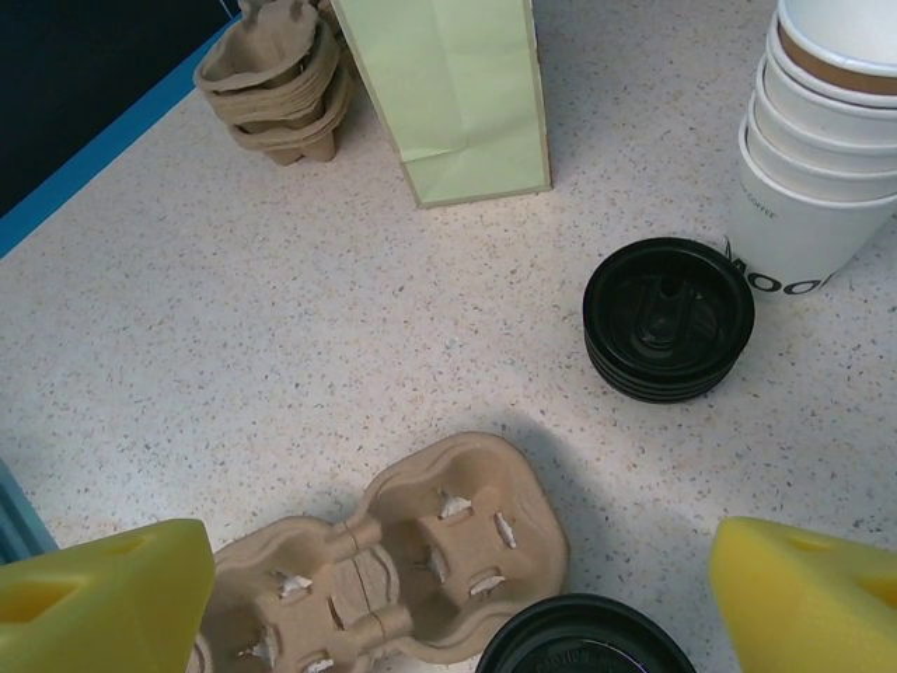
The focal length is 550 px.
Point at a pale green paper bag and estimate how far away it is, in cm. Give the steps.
Position in the image: (450, 66)
Endpoints: (374, 104), (540, 83)
Span in pixels = √((540 − 374)² + (104 − 83)²) = 167 px
Actual span ≈ 10.7 cm
Depth = focal length × actual span ÷ span in pixels = 550 × 10.7 ÷ 167 = 35.2 cm
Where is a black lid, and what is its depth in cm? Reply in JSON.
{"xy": [667, 304], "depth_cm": 31.8}
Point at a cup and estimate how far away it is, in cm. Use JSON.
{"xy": [792, 239], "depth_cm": 28.3}
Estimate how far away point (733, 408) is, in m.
0.324
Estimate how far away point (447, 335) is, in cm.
39.0
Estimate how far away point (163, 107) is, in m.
0.625
